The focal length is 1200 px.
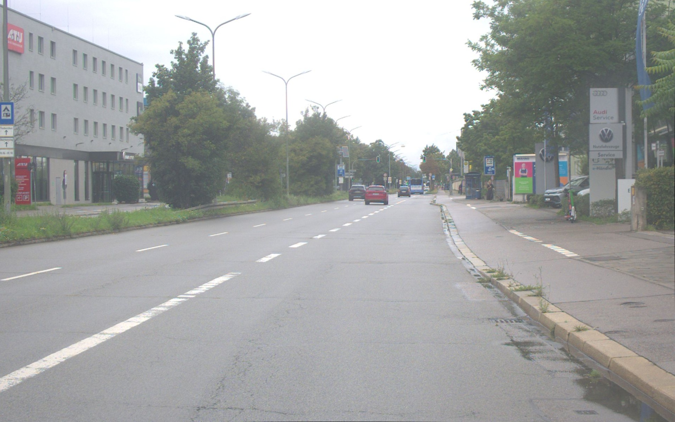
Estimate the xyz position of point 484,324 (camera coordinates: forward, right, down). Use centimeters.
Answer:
(1515, 188, 146)

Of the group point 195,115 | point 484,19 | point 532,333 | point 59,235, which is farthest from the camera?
point 195,115

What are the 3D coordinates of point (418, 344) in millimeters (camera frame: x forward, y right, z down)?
(12776, 880, 1452)

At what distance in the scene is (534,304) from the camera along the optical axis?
655 inches

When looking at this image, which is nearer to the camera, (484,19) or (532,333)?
(532,333)

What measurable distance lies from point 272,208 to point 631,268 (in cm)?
5091

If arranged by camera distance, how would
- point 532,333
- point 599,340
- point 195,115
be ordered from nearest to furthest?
point 599,340 → point 532,333 → point 195,115

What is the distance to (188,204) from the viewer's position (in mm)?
55691

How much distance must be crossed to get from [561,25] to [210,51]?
20520 mm

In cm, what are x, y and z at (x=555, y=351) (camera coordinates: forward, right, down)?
(1260, 230, 151)

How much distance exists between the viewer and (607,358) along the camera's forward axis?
11.1 meters

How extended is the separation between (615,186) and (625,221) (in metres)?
5.39

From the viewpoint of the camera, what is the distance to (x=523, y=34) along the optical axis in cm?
4290

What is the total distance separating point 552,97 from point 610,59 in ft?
14.8

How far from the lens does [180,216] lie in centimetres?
5349

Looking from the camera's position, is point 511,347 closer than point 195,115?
Yes

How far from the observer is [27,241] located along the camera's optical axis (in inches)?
1183

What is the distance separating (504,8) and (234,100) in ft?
54.1

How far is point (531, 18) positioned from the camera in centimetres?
4407

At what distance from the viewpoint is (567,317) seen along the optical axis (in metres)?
14.9

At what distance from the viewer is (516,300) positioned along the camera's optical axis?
17.6 metres

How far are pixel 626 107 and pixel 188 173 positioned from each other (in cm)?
2071
